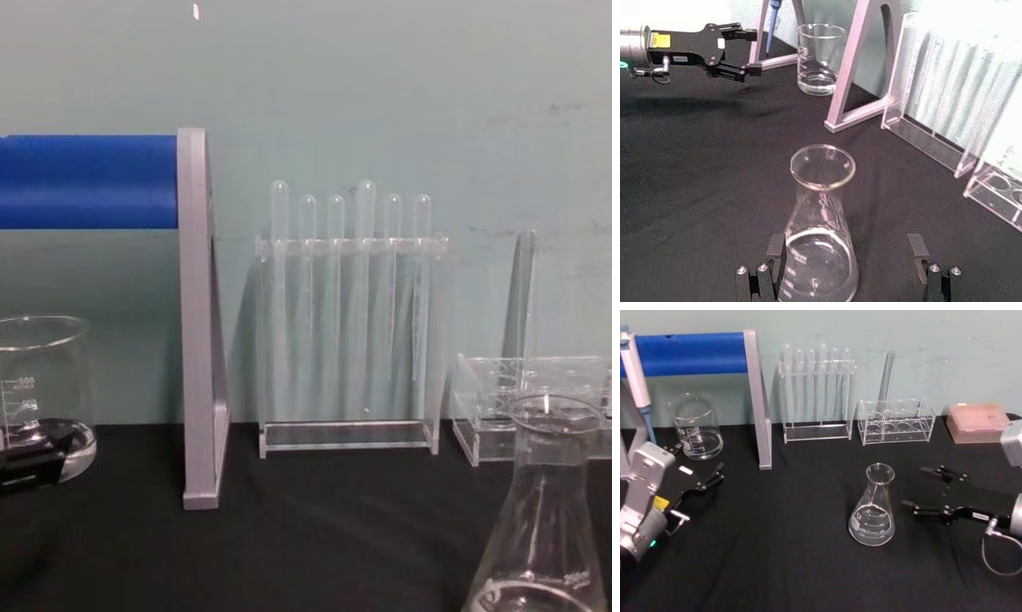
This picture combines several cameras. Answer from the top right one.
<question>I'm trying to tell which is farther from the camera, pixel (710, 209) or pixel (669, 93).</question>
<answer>pixel (669, 93)</answer>
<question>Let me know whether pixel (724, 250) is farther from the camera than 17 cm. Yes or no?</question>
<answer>yes</answer>
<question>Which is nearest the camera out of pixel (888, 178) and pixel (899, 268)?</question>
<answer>pixel (899, 268)</answer>
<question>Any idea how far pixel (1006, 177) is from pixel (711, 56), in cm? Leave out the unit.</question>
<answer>43.2</answer>
